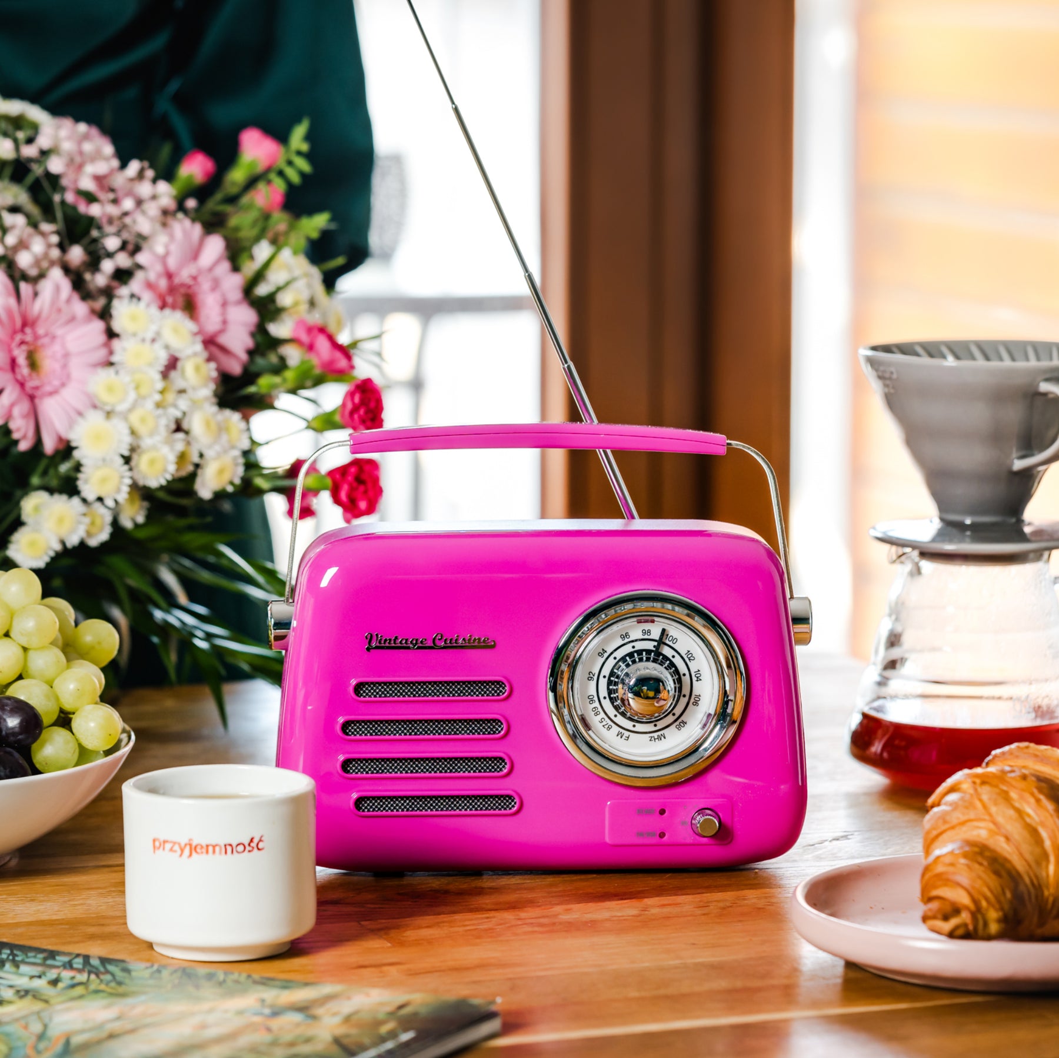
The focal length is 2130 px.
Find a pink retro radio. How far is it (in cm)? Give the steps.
Pixel: (545, 682)
Endpoints: (286, 674), (794, 695)
Apparent span = √((794 - 286)² + (695 - 674)²) = 508 px
Actual span ≈ 22.1 cm
Depth = focal length · actual span / apparent span = 2130 · 22.1 / 508 = 92.7 cm
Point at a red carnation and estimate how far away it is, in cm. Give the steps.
Pixel: (356, 487)
Endpoints: (350, 521), (358, 460)
Apparent span = √((358 - 350)² + (521 - 460)²) = 62 px
Actual span ≈ 3.4 cm
Depth = focal length · actual span / apparent span = 2130 · 3.4 / 62 = 116.8 cm
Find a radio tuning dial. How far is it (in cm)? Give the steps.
Pixel: (646, 690)
Endpoints: (553, 711), (741, 666)
Apparent span = √((741 - 553)² + (711 - 666)²) = 193 px
Actual span ≈ 8.4 cm
Depth = focal length · actual span / apparent span = 2130 · 8.4 / 193 = 92.7 cm
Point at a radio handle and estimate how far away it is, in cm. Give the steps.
Pixel: (557, 440)
Endpoints: (320, 448), (778, 490)
Apparent span = √((778 - 320)² + (490 - 448)²) = 460 px
Actual span ≈ 20.8 cm
Depth = focal length · actual span / apparent span = 2130 · 20.8 / 460 = 96.3 cm
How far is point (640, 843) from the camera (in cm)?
92.6
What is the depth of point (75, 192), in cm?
120.7
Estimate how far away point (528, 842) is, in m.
0.925
